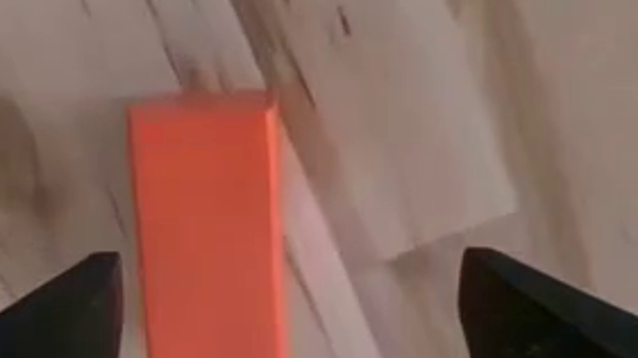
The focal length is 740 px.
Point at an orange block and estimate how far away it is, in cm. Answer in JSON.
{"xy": [203, 137], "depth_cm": 14.5}
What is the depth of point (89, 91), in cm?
17.5
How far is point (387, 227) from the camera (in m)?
0.177
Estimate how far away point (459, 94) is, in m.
0.169
